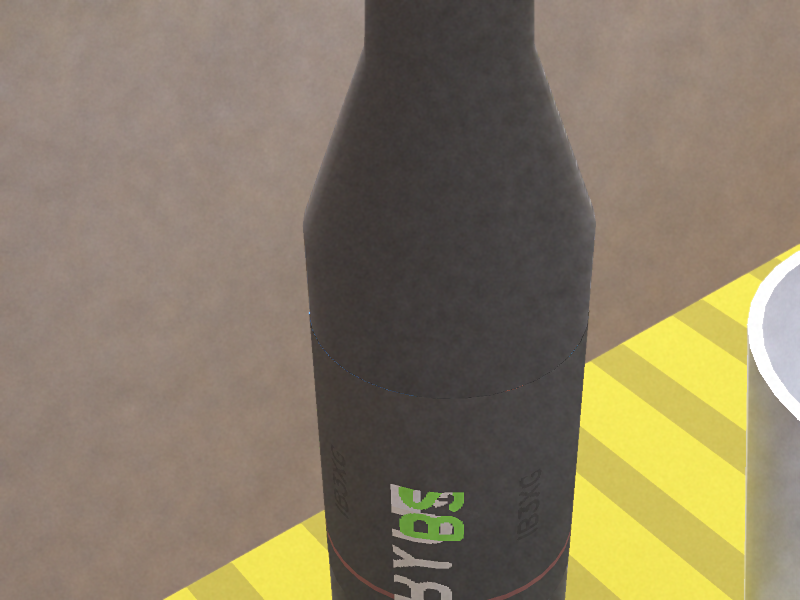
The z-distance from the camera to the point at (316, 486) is 82.5 centimeters.
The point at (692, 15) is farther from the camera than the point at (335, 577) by 49.0 centimeters.
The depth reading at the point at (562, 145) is 26.5 centimeters.
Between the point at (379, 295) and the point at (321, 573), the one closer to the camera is the point at (379, 295).
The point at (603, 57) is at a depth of 79.3 centimeters.
